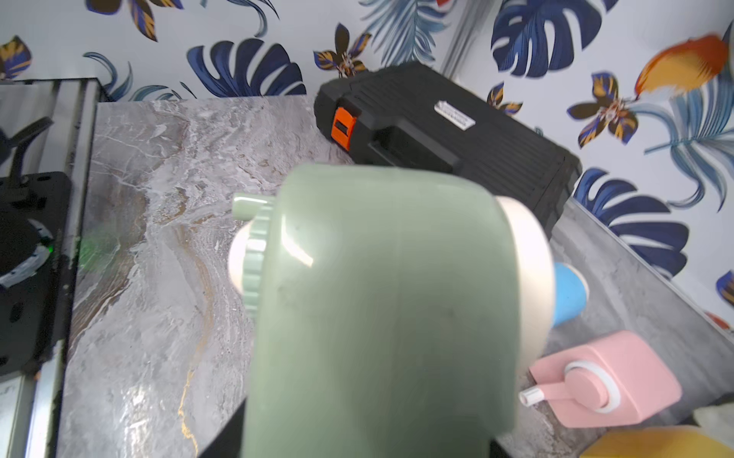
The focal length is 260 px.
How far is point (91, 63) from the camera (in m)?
0.367
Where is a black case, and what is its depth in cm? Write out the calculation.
Position in the image: (495, 153)
Edges: (321, 87), (573, 184)
Span in the image = sqrt((573 - 321)^2 + (184 - 87)^2) = 270 px
Physical span ≈ 39.6 cm
Depth = focal length * physical span / span in the image = 260 * 39.6 / 270 = 38.1 cm
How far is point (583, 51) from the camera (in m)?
0.472
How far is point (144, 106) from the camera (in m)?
0.374
